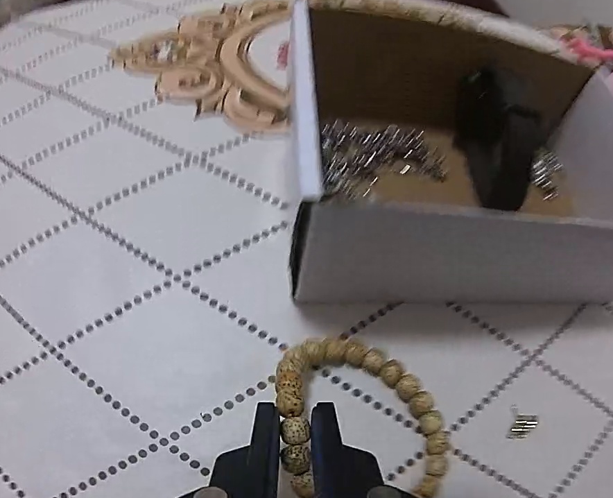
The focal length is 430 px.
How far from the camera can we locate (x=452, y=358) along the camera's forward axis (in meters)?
0.170

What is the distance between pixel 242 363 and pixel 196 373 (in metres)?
0.018

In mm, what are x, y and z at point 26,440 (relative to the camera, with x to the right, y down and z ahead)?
(-114, 74, 132)

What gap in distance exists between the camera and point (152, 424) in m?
0.144

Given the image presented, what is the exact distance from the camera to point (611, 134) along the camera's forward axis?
0.187m

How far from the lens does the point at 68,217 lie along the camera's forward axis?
0.186 metres

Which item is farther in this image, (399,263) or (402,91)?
(402,91)

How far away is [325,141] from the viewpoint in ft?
0.710

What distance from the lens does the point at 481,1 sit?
1.281 metres

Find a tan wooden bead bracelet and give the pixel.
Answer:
(400, 388)

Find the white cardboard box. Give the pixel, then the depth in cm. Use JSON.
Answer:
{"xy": [482, 261], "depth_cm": 14.8}

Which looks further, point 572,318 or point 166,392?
point 572,318

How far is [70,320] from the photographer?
160mm

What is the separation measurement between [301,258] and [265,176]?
7.8 centimetres

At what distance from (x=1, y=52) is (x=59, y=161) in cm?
18.0

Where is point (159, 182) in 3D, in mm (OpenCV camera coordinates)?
(-72, -34, 201)

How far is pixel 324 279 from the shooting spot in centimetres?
15.6

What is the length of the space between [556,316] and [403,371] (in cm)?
9.2

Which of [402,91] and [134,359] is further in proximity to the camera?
[402,91]

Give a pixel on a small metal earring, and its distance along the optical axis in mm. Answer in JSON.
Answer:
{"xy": [523, 426], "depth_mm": 156}

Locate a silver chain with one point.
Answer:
[370,155]
